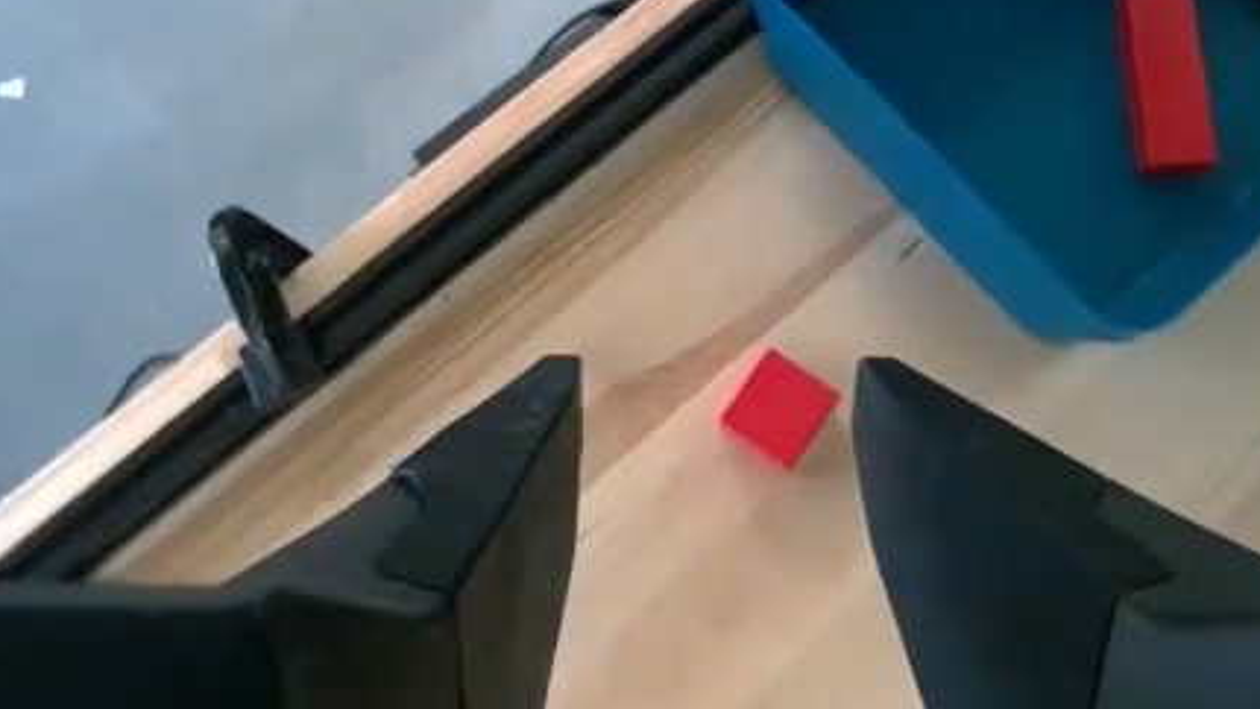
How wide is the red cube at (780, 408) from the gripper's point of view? 29 millimeters
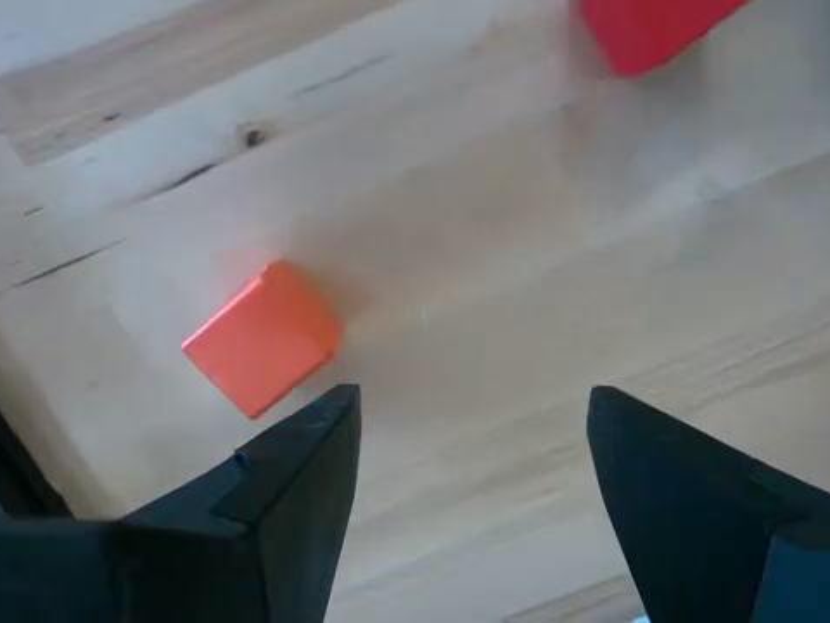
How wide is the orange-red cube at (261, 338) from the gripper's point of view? 28 millimeters
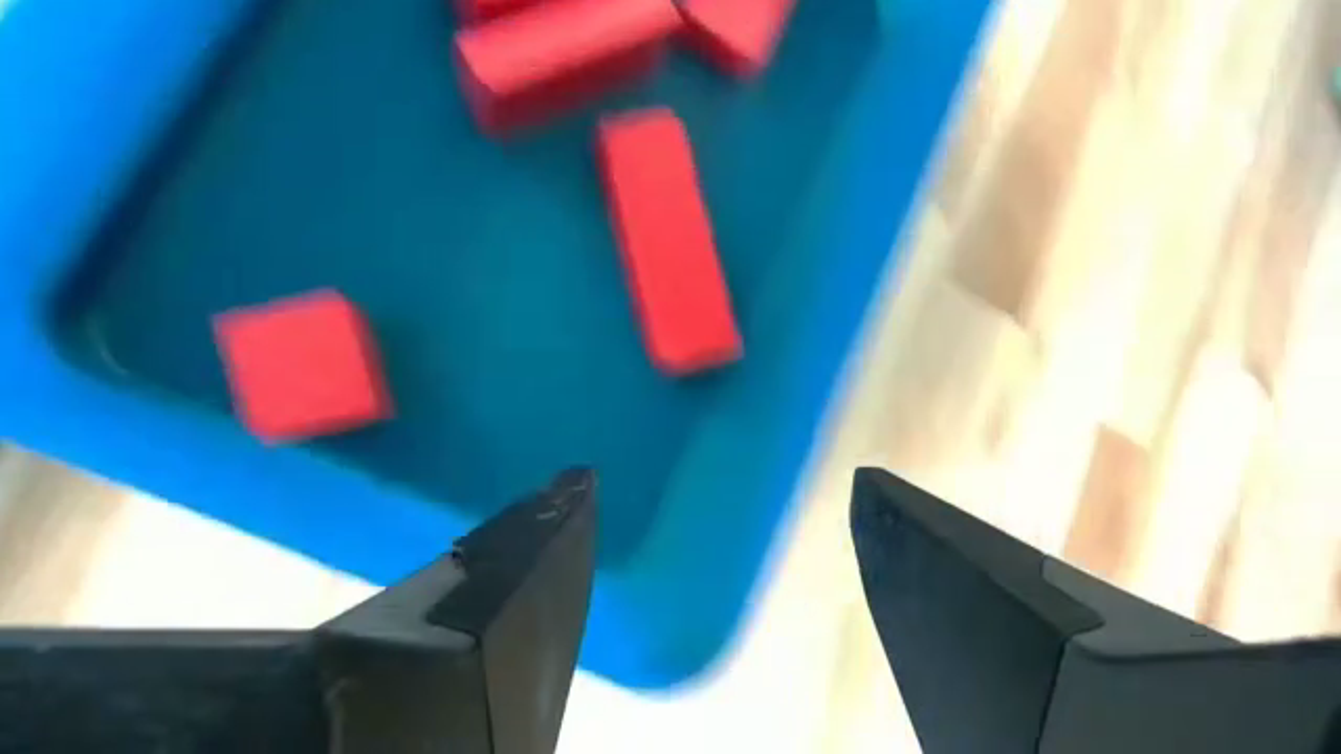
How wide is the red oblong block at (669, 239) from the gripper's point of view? 27 millimeters
